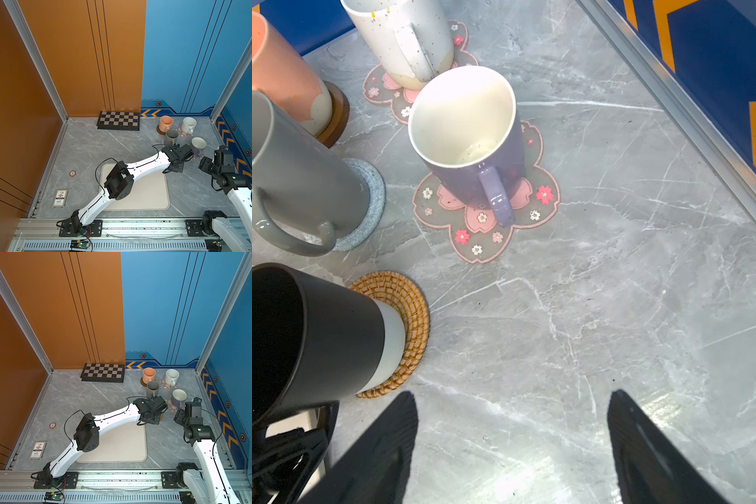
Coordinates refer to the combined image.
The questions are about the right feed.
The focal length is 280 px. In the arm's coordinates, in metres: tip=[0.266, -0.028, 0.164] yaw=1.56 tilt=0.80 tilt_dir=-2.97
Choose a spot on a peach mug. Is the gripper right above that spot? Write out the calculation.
Peach mug: at (254, 61)
Going straight down, the gripper lands at: (542, 367)
Error right in the picture ≈ -0.248 m
Error up in the picture ≈ 0.252 m
Picture right, in the arm's axes = (cos(yaw), sin(yaw)) = (cos(1.56), sin(1.56)) = (0.011, 1.000)
Picture up, in the arm's axes = (-sin(yaw), cos(yaw)) = (-1.000, 0.011)
Move = error right · picture right + error up · picture up = -0.248 · (0.011, 1.000) + 0.252 · (-1.000, 0.011) = (-0.255, -0.245) m
Goal = tip + move = (0.266, -0.028) + (-0.255, -0.245) = (0.011, -0.273) m
Distance to move = √((-0.255)² + (-0.245)²) = 0.354 m
Lined up (within 0.02 m)? 0.354 ≥ 0.02, so no
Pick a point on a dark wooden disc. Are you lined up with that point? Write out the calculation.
Dark wooden disc: at (338, 113)
Going straight down, the gripper lands at: (542, 367)
Error right in the picture ≈ -0.240 m
Error up in the picture ≈ 0.275 m
Picture right, in the arm's axes = (cos(yaw), sin(yaw)) = (cos(1.56), sin(1.56)) = (0.011, 1.000)
Picture up, in the arm's axes = (-sin(yaw), cos(yaw)) = (-1.000, 0.011)
Move = error right · picture right + error up · picture up = -0.240 · (0.011, 1.000) + 0.275 · (-1.000, 0.011) = (-0.278, -0.237) m
Goal = tip + move = (0.266, -0.028) + (-0.278, -0.237) = (-0.012, -0.265) m
Distance to move = √((-0.278)² + (-0.237)²) = 0.365 m
Lined up (within 0.02 m)? 0.365 ≥ 0.02, so no
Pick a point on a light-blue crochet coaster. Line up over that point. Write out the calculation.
Light-blue crochet coaster: at (373, 196)
Going straight down, the gripper lands at: (542, 367)
Error right in the picture ≈ -0.179 m
Error up in the picture ≈ 0.165 m
Picture right, in the arm's axes = (cos(yaw), sin(yaw)) = (cos(1.56), sin(1.56)) = (0.011, 1.000)
Picture up, in the arm's axes = (-sin(yaw), cos(yaw)) = (-1.000, 0.011)
Move = error right · picture right + error up · picture up = -0.179 · (0.011, 1.000) + 0.165 · (-1.000, 0.011) = (-0.167, -0.177) m
Goal = tip + move = (0.266, -0.028) + (-0.167, -0.177) = (0.099, -0.205) m
Distance to move = √((-0.167)² + (-0.177)²) = 0.243 m
Lined up already (within 0.02 m)? 0.243 ≥ 0.02, so no
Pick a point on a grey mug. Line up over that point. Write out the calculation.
Grey mug: at (275, 175)
Going straight down, the gripper lands at: (542, 367)
Error right in the picture ≈ -0.185 m
Error up in the picture ≈ 0.132 m
Picture right, in the arm's axes = (cos(yaw), sin(yaw)) = (cos(1.56), sin(1.56)) = (0.011, 1.000)
Picture up, in the arm's axes = (-sin(yaw), cos(yaw)) = (-1.000, 0.011)
Move = error right · picture right + error up · picture up = -0.185 · (0.011, 1.000) + 0.132 · (-1.000, 0.011) = (-0.134, -0.184) m
Goal = tip + move = (0.266, -0.028) + (-0.134, -0.184) = (0.132, -0.212) m
Distance to move = √((-0.134)² + (-0.184)²) = 0.228 m
Lined up already (within 0.02 m)? 0.228 ≥ 0.02, so no
